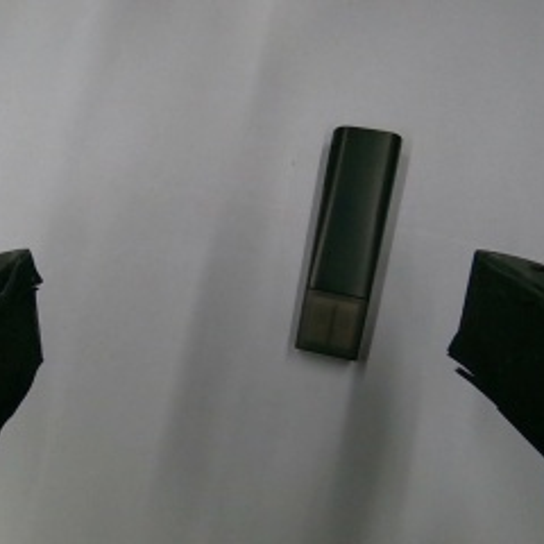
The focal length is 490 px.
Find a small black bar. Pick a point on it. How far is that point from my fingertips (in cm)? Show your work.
Where the fingertips would meet: pixel (259, 304), depth: about 11.4 cm
Small black bar: pixel (366, 150), depth: about 13.1 cm
Ahead = object depth - fingertip depth = 13.1 - 11.4 = 1.7 cm
Right of the fingertips: about 3.0 cm
Down from the fingertips: about -4.0 cm
Distance = sqrt(ahead^2 + right^2 + down^2) = sqrt(1.7^2 + 3.0^2 + (-4.0)^2) = 5.3 cm
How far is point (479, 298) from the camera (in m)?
0.090
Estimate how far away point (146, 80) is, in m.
0.155
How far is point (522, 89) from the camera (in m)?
0.137
